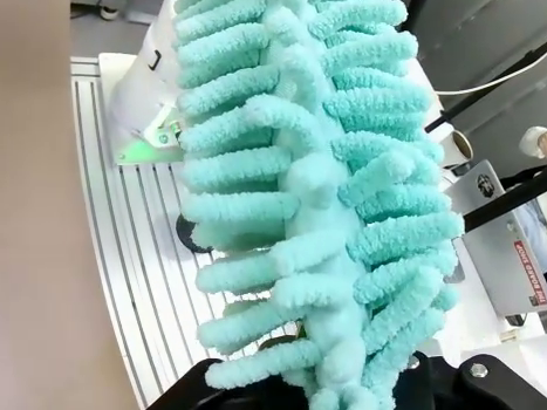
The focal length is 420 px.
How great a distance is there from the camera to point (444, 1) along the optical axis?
2.314m

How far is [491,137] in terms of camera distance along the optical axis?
2.210m

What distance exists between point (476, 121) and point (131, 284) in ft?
7.468

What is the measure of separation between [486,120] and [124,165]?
220.0 cm

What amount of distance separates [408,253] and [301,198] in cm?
2.9

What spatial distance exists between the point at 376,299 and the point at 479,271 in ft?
3.196

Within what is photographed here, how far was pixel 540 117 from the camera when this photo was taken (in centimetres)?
197.5

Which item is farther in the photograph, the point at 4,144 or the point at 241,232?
the point at 4,144

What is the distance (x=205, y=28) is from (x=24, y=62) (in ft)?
1.775

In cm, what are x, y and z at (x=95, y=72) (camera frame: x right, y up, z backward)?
(-31.7, 23.2, -67.8)

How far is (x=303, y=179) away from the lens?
9.4cm

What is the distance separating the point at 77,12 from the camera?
4.882ft

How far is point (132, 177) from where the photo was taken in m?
0.649

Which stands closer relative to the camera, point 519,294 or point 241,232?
point 241,232

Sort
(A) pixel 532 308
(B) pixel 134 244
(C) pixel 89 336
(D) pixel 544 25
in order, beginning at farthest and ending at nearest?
(D) pixel 544 25
(A) pixel 532 308
(B) pixel 134 244
(C) pixel 89 336

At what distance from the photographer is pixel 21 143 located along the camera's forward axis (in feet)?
1.507

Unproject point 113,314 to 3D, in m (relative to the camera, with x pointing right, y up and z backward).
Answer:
(-0.225, -0.149, -0.546)

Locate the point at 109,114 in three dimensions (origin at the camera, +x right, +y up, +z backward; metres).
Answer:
(-0.276, 0.151, -0.664)

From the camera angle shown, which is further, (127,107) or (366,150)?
(127,107)

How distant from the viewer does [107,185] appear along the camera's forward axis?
62.6 centimetres

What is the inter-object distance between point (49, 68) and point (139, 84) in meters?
0.138

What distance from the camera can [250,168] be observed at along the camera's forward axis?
99mm

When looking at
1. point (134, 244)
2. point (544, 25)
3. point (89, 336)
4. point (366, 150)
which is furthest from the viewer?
point (544, 25)
